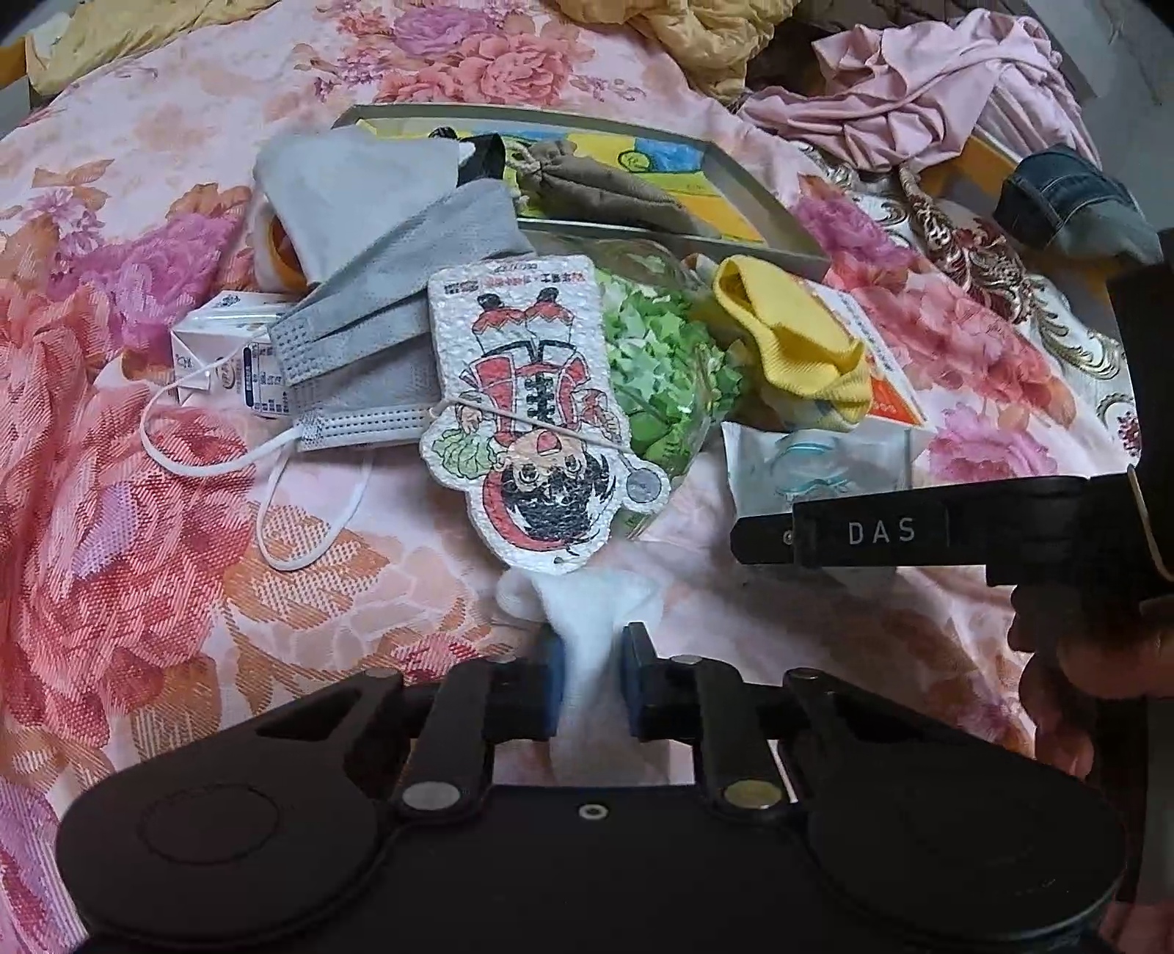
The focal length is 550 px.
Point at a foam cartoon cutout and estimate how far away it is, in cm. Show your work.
Location: (533, 412)
Opposite edges: (420, 451), (611, 384)
Span in the image = √((611 − 420)² + (451 − 384)²) = 202 px
Physical span ≈ 6.1 cm
Distance = focal length × physical span ÷ span in the image = 550 × 6.1 ÷ 202 = 16.6 cm
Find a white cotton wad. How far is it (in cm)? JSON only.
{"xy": [588, 610], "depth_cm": 14.4}
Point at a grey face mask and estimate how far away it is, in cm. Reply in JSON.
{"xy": [367, 346], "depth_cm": 14.8}
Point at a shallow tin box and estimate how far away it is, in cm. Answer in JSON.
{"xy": [764, 213], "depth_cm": 40.1}
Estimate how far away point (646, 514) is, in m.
0.178
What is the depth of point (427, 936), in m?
0.038
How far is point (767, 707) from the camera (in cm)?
9.0
